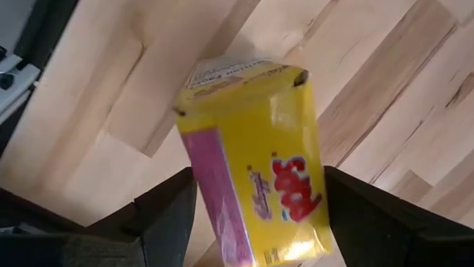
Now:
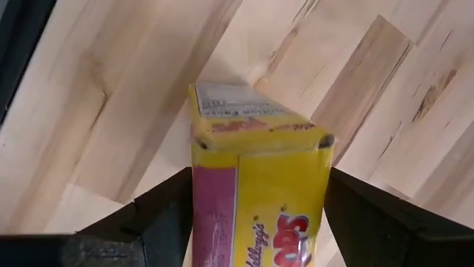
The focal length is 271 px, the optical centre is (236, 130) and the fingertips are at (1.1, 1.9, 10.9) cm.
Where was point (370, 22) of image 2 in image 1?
out of view
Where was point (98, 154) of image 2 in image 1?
[130, 103]
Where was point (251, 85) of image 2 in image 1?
[284, 52]
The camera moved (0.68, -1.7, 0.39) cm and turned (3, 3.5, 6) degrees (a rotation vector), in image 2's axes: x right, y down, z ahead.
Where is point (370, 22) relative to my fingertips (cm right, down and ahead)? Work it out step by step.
Match in image 1: out of view, so can't triangulate
Depth by eye ≈ 19.6 cm
Right of the camera = (x − centre x) × depth / focal length = (370 − 236) × 19.6 / 271 = 9.7 cm
Down from the camera = (y − centre y) × depth / focal length = (22 − 130) × 19.6 / 271 = -7.8 cm
From the fingertips = (right, down, depth) − fingertips = (9.7, -7.8, 19.6) − (1.1, 1.9, 10.9) = (8.6, -9.7, 8.7) cm
Between the fingers? no
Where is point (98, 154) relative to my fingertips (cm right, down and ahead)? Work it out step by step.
Match in image 1: (130, 103)
Lens distortion: small
With the camera's turn undone = (130, 103) rotated by (-3, -3.5, -6) degrees = (109, 129)
Shift in y = 129 − 154 = -25 px
Pixels from centre = 129 − 130 = -1 px
Depth = (focal length × move down − pixels from centre × move ahead) / shift = (271 × (-1.7) − (-1) × 0.39) / (-25) = (-460.7 − (-0.39)) / (-25) = -460.31 / (-25) = 18.4 cm
Right of the camera = (x − centre x) × depth / focal length = (98 − 236) × 18.4 / 271 = -9.4 cm
Down from the camera = (y − centre y) × depth / focal length = (154 − 130) × 18.4 / 271 = 1.6 cm
From the fingertips = (right, down, depth) − fingertips = (-9.4, 1.6, 18.4) − (1.1, 1.9, 10.9) = (-10.5, -0.3, 7.5) cm
Between the fingers? no
